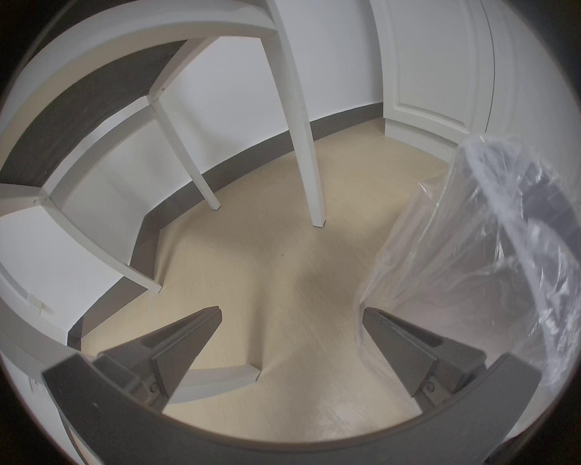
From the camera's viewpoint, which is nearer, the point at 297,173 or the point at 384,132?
the point at 297,173

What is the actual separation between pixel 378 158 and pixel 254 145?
47.2 cm

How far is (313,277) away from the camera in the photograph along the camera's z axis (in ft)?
0.956

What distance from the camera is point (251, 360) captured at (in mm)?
221

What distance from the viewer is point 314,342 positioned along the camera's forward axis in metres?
0.220

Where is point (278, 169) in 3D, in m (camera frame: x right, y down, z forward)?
(-0.043, -0.245, 0.574)

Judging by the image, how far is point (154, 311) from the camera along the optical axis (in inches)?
12.73

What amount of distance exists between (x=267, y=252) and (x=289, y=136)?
523 mm

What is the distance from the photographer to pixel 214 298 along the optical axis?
31.3 centimetres

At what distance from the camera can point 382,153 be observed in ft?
1.614

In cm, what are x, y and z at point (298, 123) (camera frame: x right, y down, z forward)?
(1.3, -15.3, 18.9)

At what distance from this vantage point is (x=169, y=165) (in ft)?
1.457

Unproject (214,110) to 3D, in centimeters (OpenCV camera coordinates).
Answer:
(-25.7, -41.8, 41.1)

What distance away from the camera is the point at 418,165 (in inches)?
16.02

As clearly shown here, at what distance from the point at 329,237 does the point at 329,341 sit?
0.205 metres

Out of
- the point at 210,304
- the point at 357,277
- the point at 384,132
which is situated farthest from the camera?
the point at 384,132

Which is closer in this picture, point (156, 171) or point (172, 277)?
point (172, 277)

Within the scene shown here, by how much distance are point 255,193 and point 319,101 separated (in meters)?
0.504

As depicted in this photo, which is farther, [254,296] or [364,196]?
[364,196]

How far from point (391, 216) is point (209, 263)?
471 millimetres

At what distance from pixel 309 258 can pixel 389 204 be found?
0.806 ft

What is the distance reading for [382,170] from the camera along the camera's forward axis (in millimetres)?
430

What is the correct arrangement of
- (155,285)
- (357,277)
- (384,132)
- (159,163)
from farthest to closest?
(384,132) → (159,163) → (155,285) → (357,277)
